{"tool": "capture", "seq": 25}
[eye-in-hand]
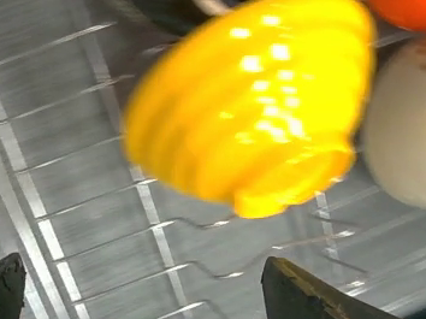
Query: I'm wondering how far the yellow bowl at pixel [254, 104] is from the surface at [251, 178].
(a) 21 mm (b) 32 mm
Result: (b) 32 mm
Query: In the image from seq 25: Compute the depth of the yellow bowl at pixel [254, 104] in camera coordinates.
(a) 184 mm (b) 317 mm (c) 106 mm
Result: (a) 184 mm
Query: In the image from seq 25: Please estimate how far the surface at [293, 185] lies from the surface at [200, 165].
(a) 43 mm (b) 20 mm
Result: (a) 43 mm
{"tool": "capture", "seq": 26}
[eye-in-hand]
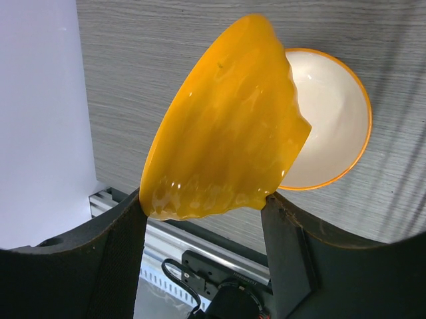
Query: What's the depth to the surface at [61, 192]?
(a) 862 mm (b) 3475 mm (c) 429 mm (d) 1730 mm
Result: (c) 429 mm
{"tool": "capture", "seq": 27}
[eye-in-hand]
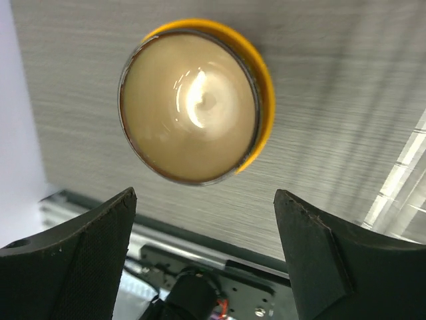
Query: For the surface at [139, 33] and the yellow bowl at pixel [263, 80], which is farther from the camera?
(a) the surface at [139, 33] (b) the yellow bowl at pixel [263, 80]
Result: (a) the surface at [139, 33]
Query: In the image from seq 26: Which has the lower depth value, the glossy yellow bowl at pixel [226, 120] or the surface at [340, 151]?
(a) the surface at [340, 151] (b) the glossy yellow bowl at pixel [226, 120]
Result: (b) the glossy yellow bowl at pixel [226, 120]
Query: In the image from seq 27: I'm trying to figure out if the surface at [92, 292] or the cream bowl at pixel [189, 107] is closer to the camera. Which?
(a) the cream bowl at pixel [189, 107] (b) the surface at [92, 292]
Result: (b) the surface at [92, 292]
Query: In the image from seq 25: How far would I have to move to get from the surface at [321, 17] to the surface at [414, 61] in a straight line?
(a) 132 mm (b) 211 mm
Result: (a) 132 mm
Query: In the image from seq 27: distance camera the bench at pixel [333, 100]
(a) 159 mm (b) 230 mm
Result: (b) 230 mm
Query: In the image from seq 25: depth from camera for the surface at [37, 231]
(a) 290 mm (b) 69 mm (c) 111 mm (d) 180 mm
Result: (a) 290 mm
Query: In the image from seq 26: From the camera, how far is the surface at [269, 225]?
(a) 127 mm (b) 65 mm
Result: (a) 127 mm
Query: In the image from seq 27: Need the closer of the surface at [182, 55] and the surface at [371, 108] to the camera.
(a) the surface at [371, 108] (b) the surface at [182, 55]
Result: (b) the surface at [182, 55]
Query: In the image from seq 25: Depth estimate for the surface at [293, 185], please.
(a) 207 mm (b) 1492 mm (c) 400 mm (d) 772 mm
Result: (a) 207 mm
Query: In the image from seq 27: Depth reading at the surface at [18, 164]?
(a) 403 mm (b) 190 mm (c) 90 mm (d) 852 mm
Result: (a) 403 mm
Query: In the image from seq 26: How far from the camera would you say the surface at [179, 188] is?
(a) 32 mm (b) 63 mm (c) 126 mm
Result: (c) 126 mm
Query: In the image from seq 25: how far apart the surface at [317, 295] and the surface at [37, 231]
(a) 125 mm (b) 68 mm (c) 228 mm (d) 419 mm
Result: (c) 228 mm
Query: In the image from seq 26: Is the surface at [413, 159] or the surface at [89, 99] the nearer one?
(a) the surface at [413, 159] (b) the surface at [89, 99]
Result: (a) the surface at [413, 159]
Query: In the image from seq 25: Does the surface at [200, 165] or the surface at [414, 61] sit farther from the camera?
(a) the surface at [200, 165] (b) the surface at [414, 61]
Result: (b) the surface at [414, 61]
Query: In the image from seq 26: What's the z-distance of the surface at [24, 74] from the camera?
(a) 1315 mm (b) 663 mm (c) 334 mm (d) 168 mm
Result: (c) 334 mm
